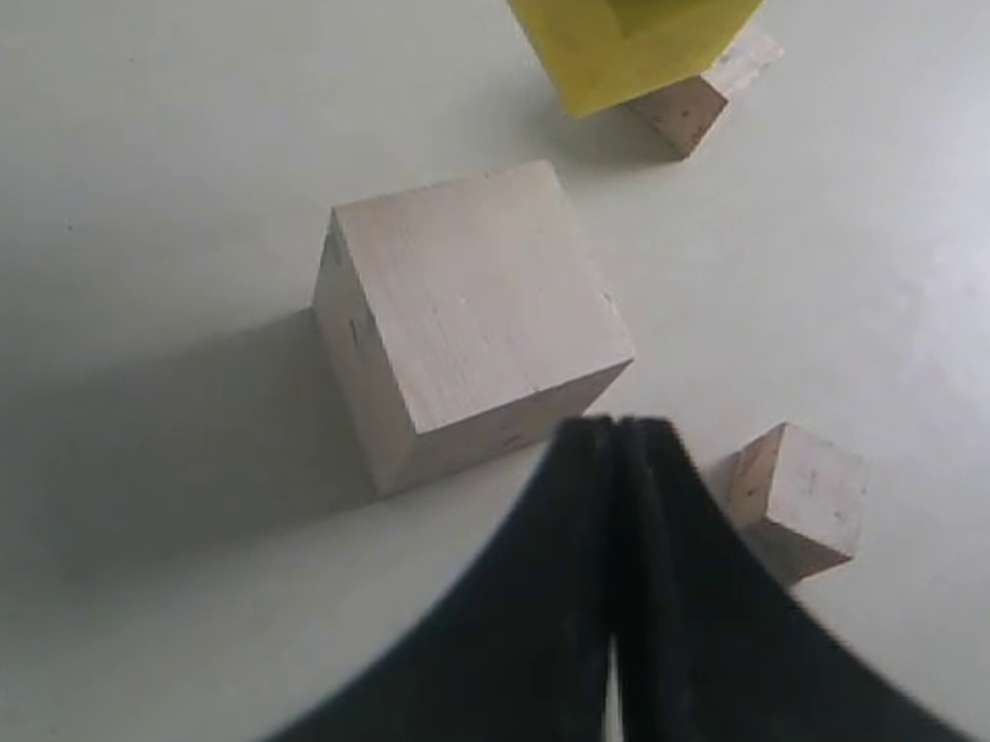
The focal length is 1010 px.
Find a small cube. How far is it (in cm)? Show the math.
Position in the image: (798, 486)
Edges: (731, 491), (860, 519)
Span in pixels = √((860 - 731)² + (519 - 491)²) = 132 px
True span ≈ 5.0 cm
Distance from the camera = focal length · true span / span in pixels = 1010 · 5.0 / 132 = 38.3 cm
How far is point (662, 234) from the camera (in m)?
0.466
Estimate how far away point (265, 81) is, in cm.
43.7
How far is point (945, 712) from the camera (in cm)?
40.0
